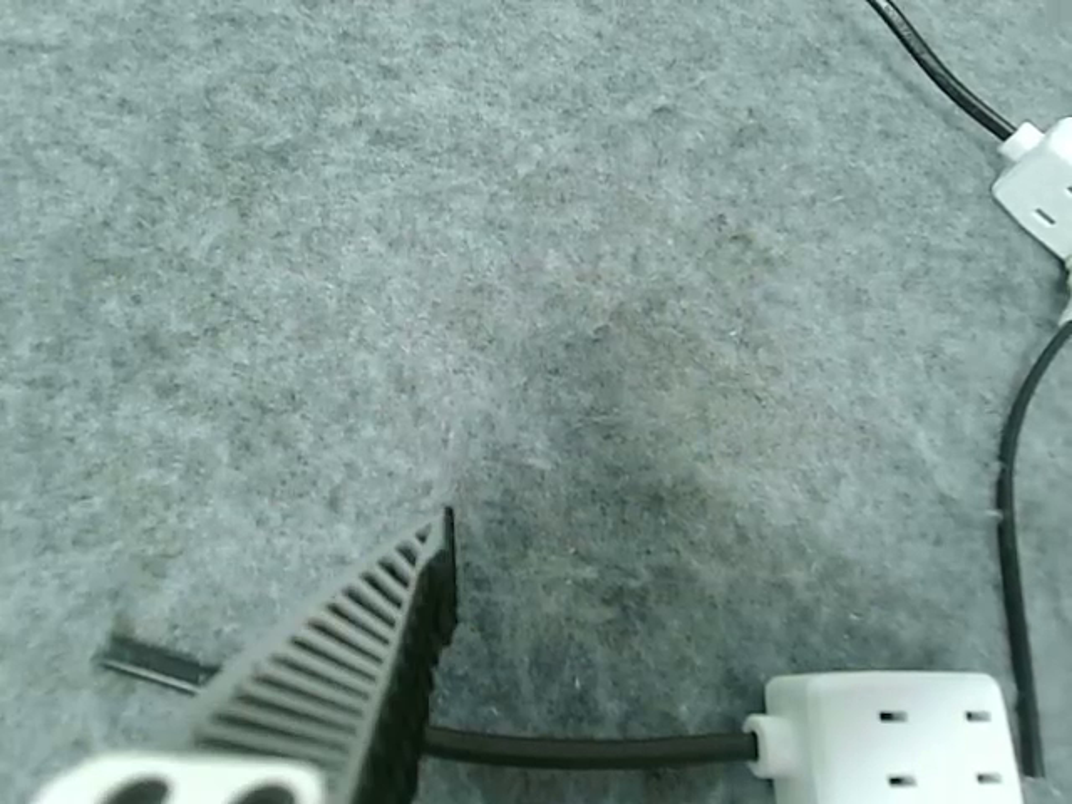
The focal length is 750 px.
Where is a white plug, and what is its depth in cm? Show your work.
Position in the image: (846, 737)
Edges: (757, 737), (1010, 737)
Apparent size = 1010 - 757 = 253 px
True size ≈ 5.3 cm
Distance from the camera = focal length * true size / apparent size = 750 * 5.3 / 253 = 15.7 cm
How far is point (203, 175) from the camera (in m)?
0.179
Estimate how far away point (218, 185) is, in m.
0.179
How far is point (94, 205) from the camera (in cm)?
17.0
